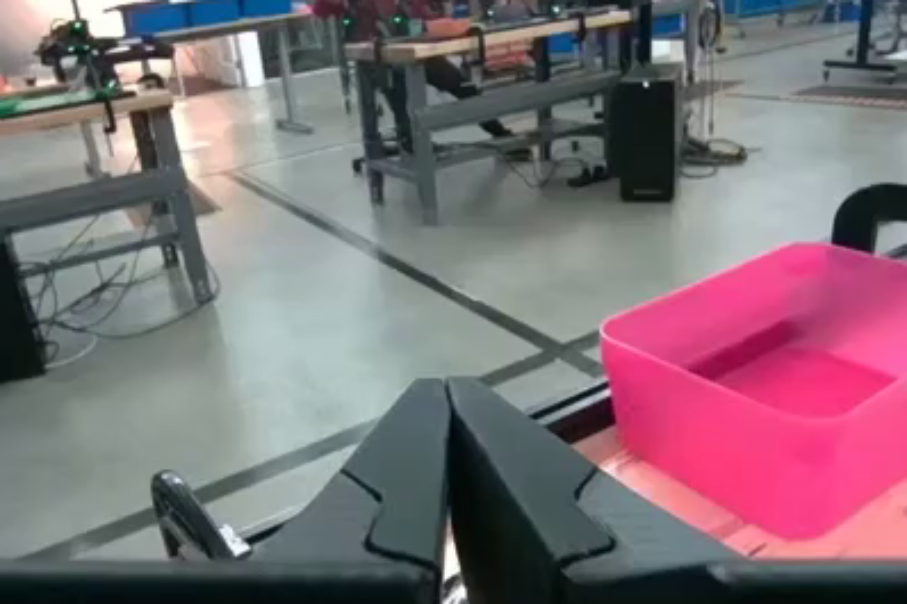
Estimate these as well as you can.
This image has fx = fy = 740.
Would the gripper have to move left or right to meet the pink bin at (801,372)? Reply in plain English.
Right for the pink bin.

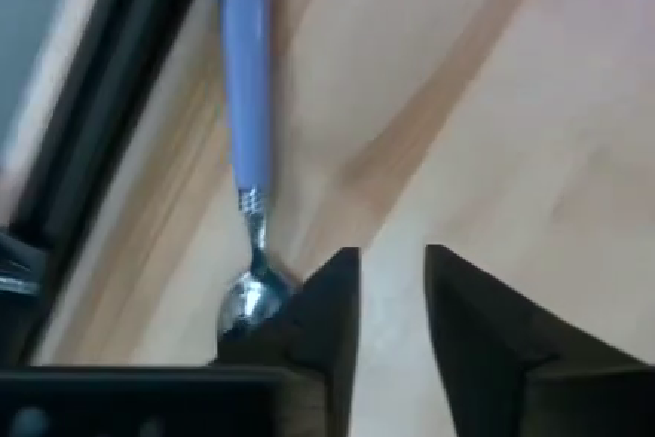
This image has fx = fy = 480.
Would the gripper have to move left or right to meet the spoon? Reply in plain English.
Left for the spoon.

